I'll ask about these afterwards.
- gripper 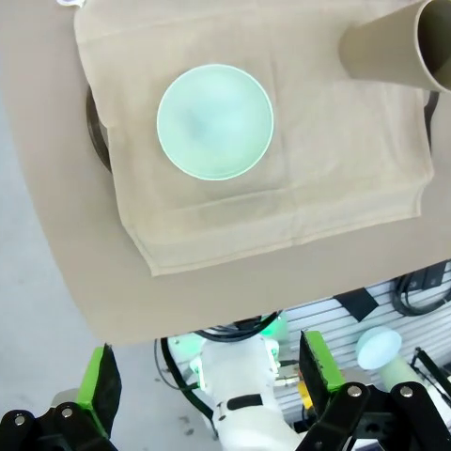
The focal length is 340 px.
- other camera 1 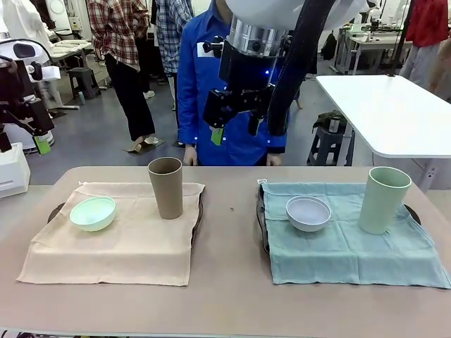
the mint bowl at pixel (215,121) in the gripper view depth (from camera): 0.33 m
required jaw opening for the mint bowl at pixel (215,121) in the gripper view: 0.12 m
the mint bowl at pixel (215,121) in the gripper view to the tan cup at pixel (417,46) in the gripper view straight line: 0.20 m
